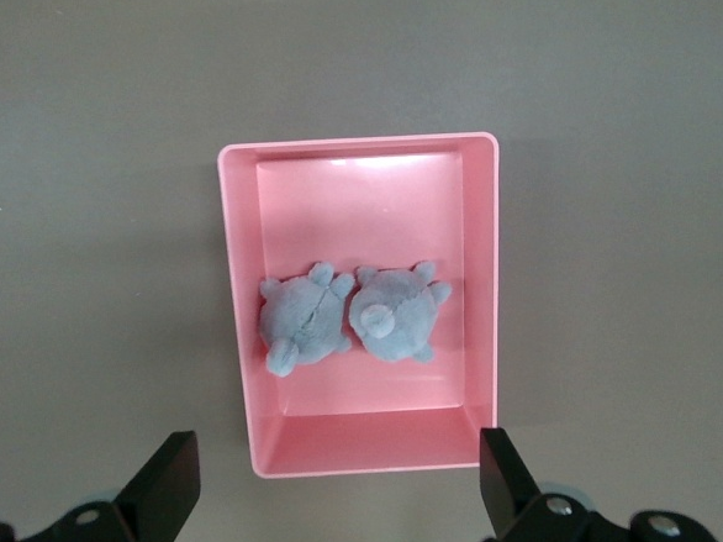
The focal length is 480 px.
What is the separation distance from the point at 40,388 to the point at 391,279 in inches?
17.09

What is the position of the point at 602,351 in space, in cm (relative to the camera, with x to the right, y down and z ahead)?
(28.2, 9.4, 55.2)

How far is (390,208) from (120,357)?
355 millimetres

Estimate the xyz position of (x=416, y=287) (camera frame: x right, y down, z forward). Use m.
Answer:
(0.057, 0.016, 0.495)

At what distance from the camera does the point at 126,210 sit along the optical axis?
51.7cm

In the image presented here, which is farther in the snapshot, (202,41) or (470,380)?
(470,380)

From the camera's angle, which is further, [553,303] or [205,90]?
[553,303]

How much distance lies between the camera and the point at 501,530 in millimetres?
120

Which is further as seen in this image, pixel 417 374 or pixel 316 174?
pixel 417 374

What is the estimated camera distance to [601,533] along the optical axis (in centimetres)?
10.1

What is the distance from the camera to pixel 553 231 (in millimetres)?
519

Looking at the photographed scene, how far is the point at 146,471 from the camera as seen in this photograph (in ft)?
0.412

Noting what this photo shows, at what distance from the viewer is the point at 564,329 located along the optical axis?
546 mm

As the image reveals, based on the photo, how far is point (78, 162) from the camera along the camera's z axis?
19.88 inches

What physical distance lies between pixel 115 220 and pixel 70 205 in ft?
0.161

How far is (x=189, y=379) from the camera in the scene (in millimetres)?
562

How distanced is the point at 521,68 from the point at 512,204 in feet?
0.456

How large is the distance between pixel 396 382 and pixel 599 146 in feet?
1.128

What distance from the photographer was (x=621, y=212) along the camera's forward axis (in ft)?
1.685

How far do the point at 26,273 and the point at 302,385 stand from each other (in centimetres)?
33.2

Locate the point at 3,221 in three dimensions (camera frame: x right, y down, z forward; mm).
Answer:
(-389, -54, 519)
